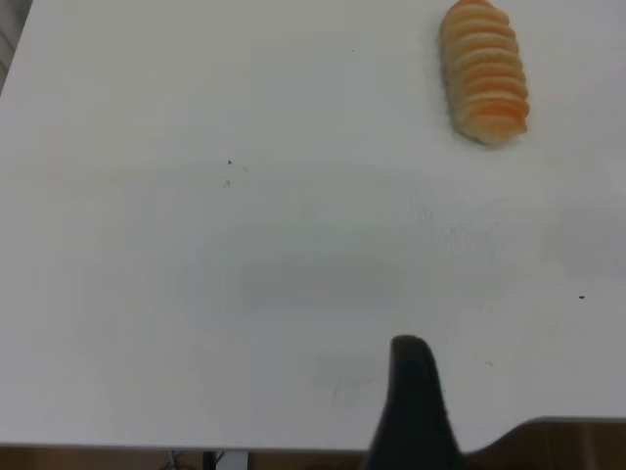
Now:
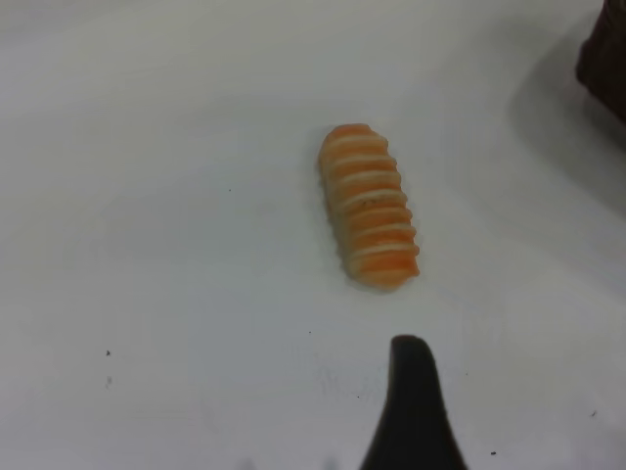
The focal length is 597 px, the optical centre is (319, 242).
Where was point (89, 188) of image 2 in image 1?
[230, 39]
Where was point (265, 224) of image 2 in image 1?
[381, 83]
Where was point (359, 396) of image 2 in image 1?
[454, 231]
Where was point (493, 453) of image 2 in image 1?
[581, 297]
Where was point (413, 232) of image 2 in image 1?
[526, 92]
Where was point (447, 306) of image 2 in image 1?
[552, 169]
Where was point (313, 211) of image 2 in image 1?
[428, 77]
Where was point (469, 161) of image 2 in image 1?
[588, 49]
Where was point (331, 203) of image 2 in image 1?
[446, 65]
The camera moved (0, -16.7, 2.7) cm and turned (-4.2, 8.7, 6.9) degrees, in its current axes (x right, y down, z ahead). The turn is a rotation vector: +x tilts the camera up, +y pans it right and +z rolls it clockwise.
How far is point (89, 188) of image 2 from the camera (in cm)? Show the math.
Match in image 1: (230, 39)
Lens distortion: small
With the camera's turn undone = (230, 39) rotated by (4.2, -8.7, -6.9) degrees = (102, -1)
Parallax in y = -1 − 188 = -189 px
Pixels from centre = -1 − 242 = -243 px
Depth = (focal length × move down − pixels from centre × move ahead) ÷ parallax = (597 × (-16.7) − (-243) × 2.7) ÷ (-189) = (-9969.9 − (-656.1)) ÷ (-189) = -9313.8 ÷ (-189) = 49.3 cm
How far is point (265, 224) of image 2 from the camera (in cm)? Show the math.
Match in image 1: (381, 83)
Lens distortion: small
With the camera's turn undone = (381, 83) rotated by (4.2, -8.7, -6.9) degrees = (268, 34)
Parallax in y = 34 − 224 = -190 px
Pixels from centre = 34 − 242 = -208 px
Depth = (focal length × move down − pixels from centre × move ahead) ÷ parallax = (597 × (-16.7) − (-208) × 2.7) ÷ (-190) = (-9969.9 − (-561.6)) ÷ (-190) = -9408.3 ÷ (-190) = 49.5 cm
